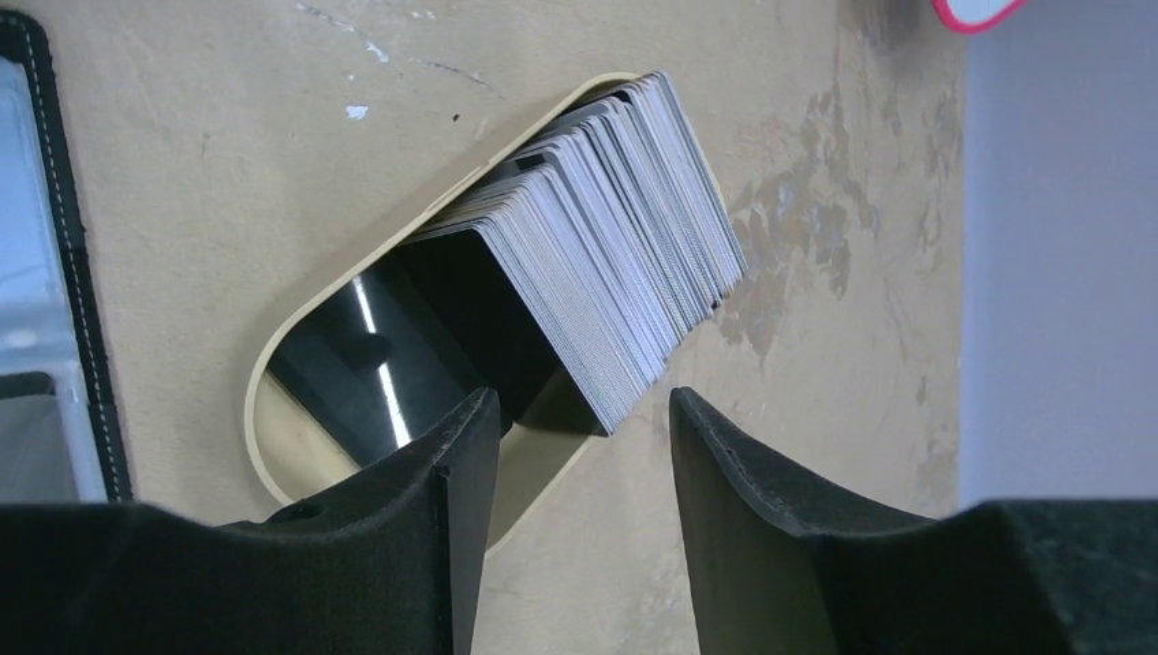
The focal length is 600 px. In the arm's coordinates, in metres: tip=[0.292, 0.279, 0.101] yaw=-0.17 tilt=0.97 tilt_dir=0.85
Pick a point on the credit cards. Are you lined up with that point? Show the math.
Credit cards: pixel (615, 232)
Going straight down, the gripper lands at: (443, 358)
Offset right in the image ≈ 0.037 m
Offset up in the image ≈ 0.044 m
Image right, in the arm's axes = (cos(yaw), sin(yaw)) = (cos(-0.17), sin(-0.17)) = (0.986, -0.169)
Image up, in the arm's axes = (-sin(yaw), cos(yaw)) = (0.169, 0.986)
Move = offset right × image right + offset up × image up = 0.037 × (0.986, -0.169) + 0.044 × (0.169, 0.986) = (0.044, 0.037) m
New position = tip + move = (0.292, 0.279) + (0.044, 0.037) = (0.336, 0.316) m
Distance to move = √(0.044² + 0.037²) = 0.057 m
Lined up (within 0.02 m)? 0.057 ≥ 0.02, so no
